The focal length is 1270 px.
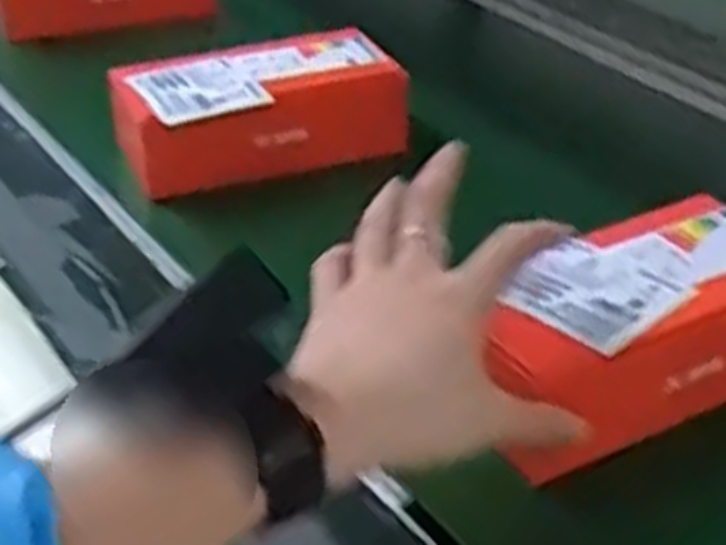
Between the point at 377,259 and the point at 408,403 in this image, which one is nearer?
the point at 408,403

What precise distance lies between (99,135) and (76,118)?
35mm

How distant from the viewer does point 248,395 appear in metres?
0.433

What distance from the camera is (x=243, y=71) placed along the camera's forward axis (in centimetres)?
81.8

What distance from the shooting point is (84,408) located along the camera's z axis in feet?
1.348

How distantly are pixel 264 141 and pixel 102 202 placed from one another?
11.0cm

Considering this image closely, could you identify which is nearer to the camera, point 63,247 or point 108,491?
point 108,491

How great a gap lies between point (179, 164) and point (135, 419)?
0.389m

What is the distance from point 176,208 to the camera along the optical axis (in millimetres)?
799

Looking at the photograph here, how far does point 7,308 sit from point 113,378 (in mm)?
323

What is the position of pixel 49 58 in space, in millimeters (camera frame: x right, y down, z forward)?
(-266, -182, 1069)

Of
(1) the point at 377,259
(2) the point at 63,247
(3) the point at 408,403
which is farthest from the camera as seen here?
(2) the point at 63,247

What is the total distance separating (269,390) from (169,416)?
37mm

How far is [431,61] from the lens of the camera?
6.148 ft

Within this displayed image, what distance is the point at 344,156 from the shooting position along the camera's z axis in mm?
848

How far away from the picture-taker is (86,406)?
41.1cm

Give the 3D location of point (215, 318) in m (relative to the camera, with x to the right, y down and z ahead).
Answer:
(-0.049, 0.015, 0.421)

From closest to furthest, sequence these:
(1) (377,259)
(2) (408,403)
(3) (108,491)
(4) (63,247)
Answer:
(3) (108,491) → (2) (408,403) → (1) (377,259) → (4) (63,247)

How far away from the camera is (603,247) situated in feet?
2.048

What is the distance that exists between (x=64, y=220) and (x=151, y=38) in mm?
380

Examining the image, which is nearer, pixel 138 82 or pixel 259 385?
pixel 259 385

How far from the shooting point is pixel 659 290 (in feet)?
1.962

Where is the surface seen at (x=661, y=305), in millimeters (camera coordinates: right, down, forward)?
(138, 15, 591)
